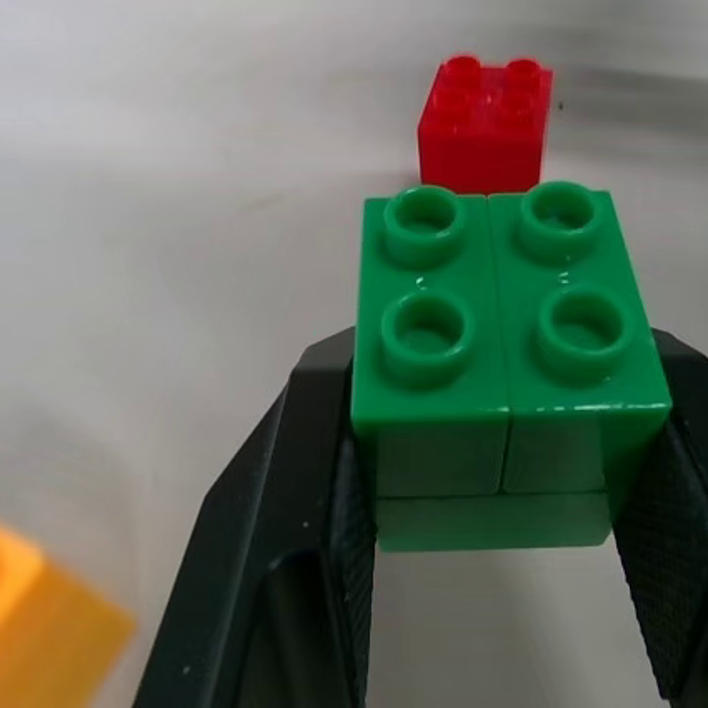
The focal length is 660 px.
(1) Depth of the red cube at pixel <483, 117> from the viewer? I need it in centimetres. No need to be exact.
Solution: Somewhere near 16 centimetres.
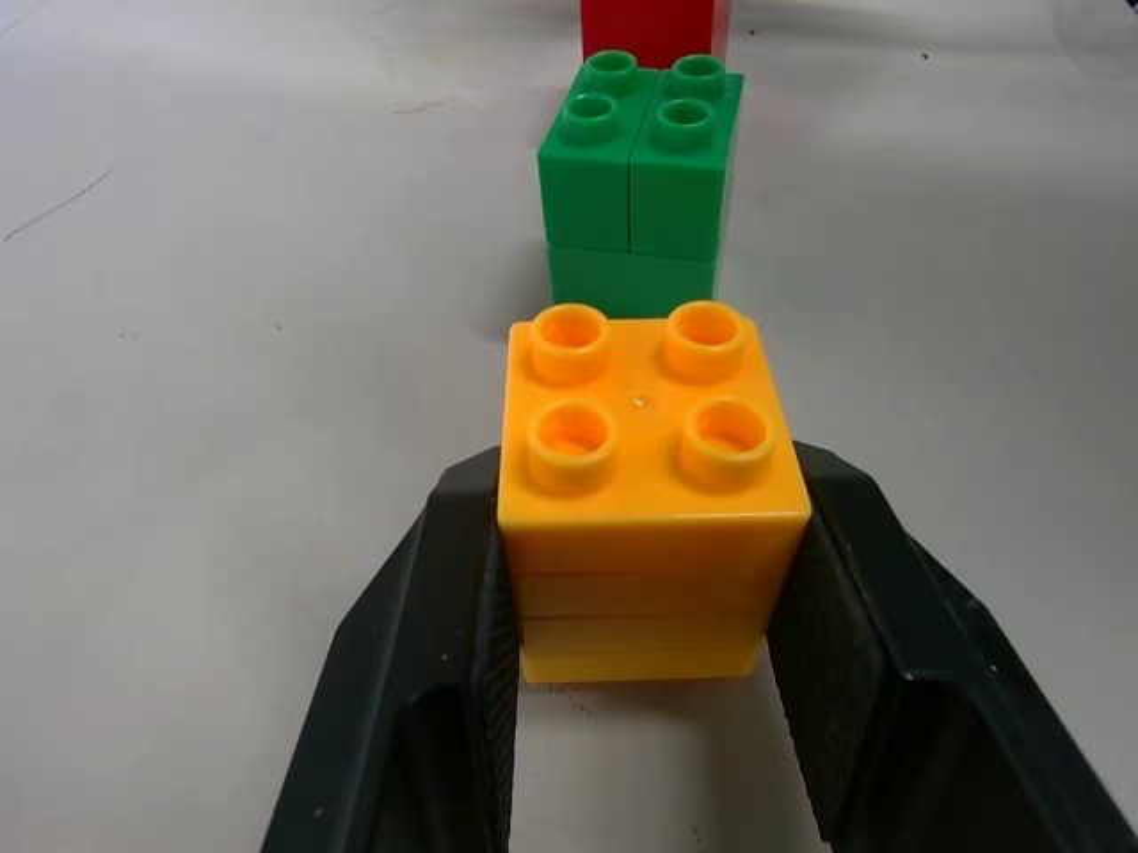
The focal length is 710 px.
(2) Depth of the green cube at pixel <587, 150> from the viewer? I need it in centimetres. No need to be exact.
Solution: Somewhere near 11 centimetres.
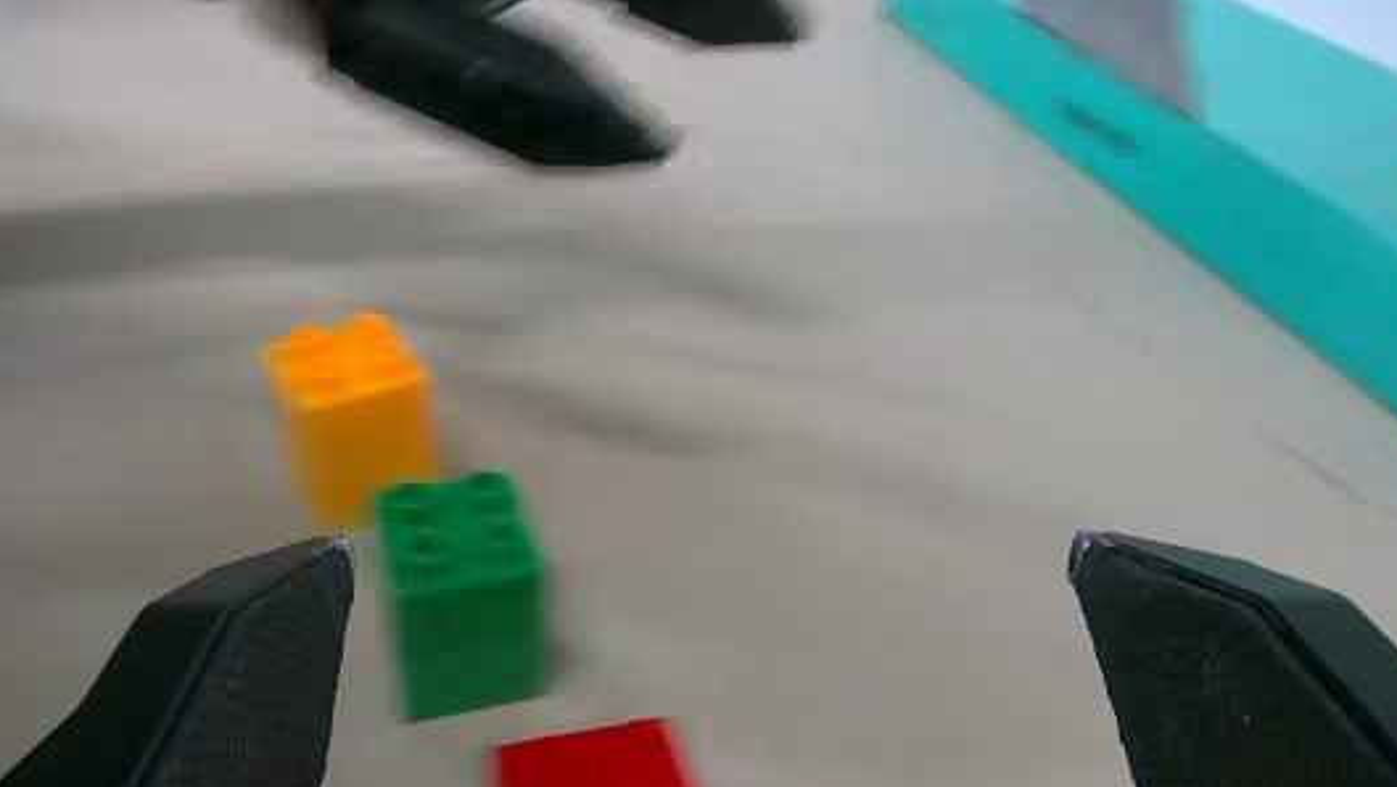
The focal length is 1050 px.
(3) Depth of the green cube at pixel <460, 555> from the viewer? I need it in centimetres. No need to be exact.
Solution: Somewhere near 19 centimetres.
